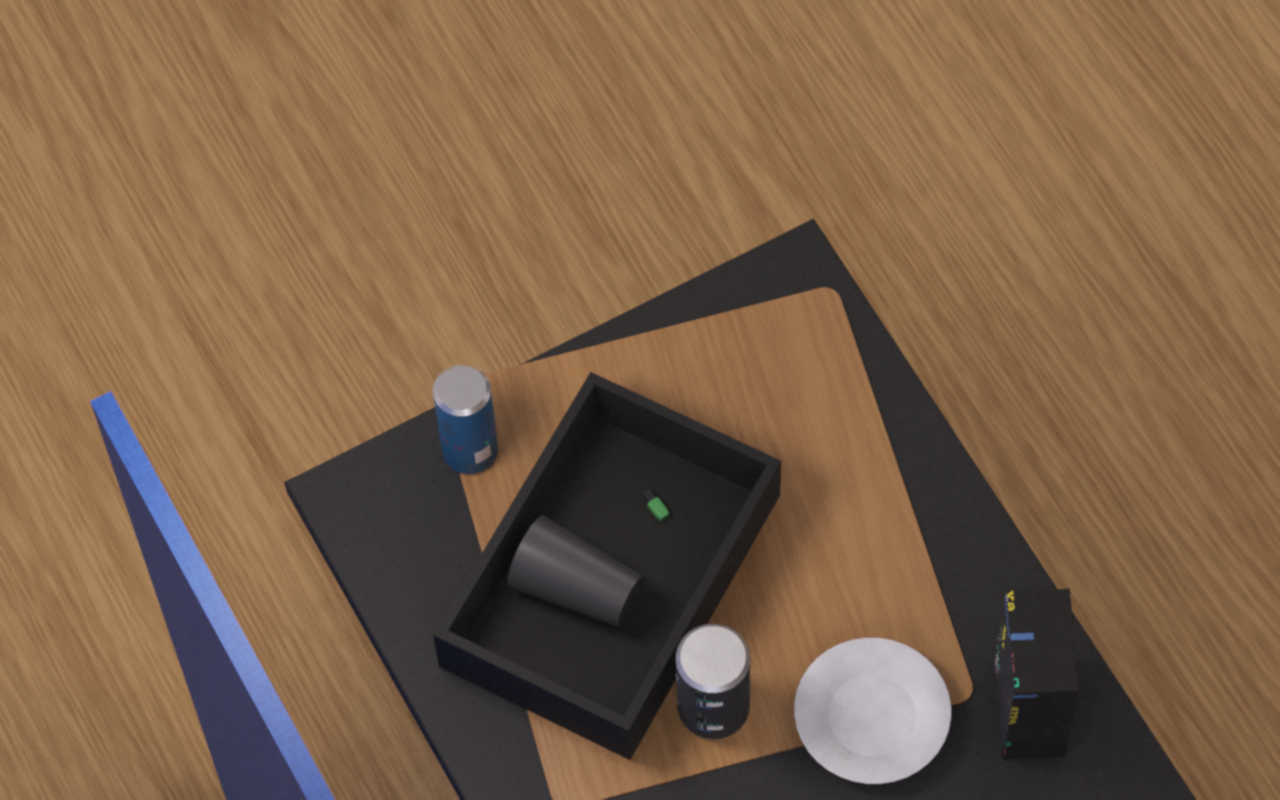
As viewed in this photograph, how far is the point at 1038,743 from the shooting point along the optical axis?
11.224ft

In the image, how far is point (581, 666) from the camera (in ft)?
11.479

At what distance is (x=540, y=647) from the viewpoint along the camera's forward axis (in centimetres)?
350.8

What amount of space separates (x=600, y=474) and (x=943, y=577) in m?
0.337

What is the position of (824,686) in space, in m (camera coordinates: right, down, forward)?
(0.169, 0.262, 3.477)

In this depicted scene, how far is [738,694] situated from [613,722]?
115mm

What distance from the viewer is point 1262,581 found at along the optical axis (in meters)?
4.266

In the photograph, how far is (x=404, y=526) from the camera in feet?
11.718

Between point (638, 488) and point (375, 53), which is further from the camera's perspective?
point (375, 53)

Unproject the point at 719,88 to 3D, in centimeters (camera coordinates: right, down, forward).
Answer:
(9.5, -37.4, 456.7)

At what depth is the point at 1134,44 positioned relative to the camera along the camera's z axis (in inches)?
180.38

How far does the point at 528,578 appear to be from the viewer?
3.479 meters

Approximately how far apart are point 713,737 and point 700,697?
0.093m

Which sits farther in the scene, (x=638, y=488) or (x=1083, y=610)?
(x=1083, y=610)

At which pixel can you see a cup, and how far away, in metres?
(574, 574), 3.468 metres

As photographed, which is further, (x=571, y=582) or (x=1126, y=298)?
(x=1126, y=298)

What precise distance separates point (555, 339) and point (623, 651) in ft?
3.178

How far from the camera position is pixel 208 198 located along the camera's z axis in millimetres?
4515

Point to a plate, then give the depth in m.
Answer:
(872, 710), 3.472 m
